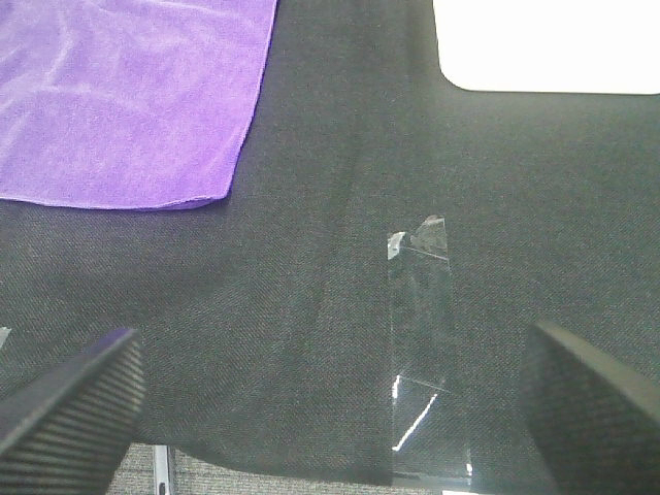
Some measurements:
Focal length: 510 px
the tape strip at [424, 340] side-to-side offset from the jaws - right by 6.5 centimetres
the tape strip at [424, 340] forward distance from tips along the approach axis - 18.7 centimetres
